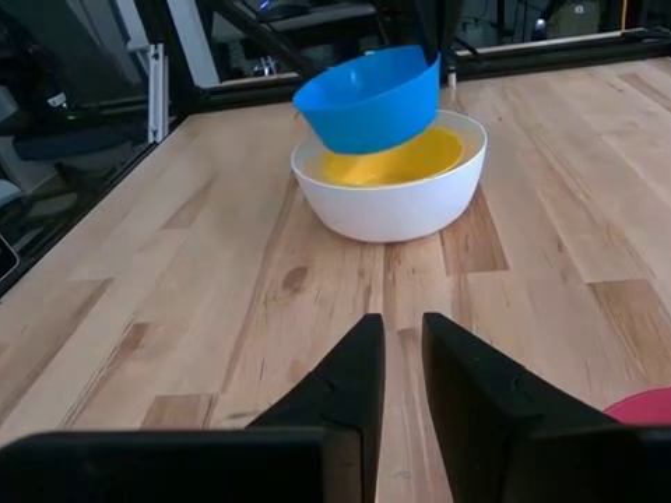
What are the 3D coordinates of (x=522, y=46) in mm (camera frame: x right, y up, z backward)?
(300, 329, -707)

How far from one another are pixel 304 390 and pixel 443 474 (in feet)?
0.54

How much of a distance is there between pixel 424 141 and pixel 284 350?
228 millimetres

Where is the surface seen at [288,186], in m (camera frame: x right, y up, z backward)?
(-0.047, 0.066, -0.467)

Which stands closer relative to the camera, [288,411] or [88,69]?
[288,411]

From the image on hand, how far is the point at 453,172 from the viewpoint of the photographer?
0.31 m

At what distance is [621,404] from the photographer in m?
0.17

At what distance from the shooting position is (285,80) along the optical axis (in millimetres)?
750

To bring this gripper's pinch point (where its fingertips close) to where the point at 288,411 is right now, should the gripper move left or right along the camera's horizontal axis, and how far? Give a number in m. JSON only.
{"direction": "left", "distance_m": 0.023}

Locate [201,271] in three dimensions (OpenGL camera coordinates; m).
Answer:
(-0.106, -0.016, -0.366)

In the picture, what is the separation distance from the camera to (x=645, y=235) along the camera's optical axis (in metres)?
0.31

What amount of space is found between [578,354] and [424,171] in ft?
0.70

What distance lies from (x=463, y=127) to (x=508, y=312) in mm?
171

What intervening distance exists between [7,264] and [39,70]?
510 mm

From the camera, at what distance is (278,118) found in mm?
659

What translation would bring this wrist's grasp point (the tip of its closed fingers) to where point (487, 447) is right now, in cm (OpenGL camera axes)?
(0.5, -1.0, 4.4)

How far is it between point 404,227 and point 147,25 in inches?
22.40

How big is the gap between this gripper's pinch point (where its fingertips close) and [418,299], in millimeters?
193

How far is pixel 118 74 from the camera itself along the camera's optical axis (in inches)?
33.23

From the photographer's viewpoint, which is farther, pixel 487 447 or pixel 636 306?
pixel 636 306

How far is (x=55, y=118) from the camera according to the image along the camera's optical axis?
788 millimetres

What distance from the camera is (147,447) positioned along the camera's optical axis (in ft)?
0.12

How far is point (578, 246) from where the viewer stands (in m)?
0.31

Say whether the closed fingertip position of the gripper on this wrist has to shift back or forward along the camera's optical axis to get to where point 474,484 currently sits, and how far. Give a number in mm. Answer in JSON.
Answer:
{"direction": "back", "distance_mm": 38}

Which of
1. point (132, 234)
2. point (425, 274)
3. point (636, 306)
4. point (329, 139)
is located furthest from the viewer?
point (132, 234)

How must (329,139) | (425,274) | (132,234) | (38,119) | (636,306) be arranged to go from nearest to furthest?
(636,306)
(425,274)
(329,139)
(132,234)
(38,119)

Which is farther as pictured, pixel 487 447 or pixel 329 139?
pixel 329 139
